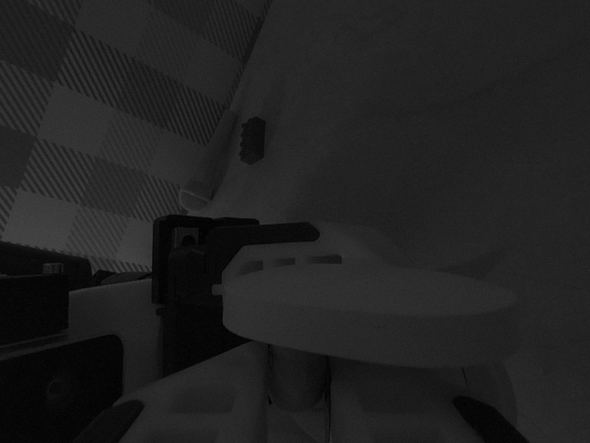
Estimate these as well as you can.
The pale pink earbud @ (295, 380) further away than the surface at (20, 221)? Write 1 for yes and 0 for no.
0

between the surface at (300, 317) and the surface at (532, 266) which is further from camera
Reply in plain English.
Probably the surface at (532, 266).

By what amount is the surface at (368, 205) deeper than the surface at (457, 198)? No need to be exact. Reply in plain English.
The surface at (368, 205) is farther by 6 centimeters.

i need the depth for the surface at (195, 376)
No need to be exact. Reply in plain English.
The depth is 7 centimeters.

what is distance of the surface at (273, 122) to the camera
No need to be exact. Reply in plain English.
It's 53 centimeters away.

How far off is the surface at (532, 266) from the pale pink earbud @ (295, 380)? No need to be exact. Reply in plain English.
About 23 centimeters apart.

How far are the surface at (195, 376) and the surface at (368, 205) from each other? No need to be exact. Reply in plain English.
About 31 centimeters apart.

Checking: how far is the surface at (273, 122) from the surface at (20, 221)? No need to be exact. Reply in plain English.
I get 43 centimeters.

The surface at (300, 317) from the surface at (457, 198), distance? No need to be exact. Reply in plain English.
That's roughly 27 centimeters.

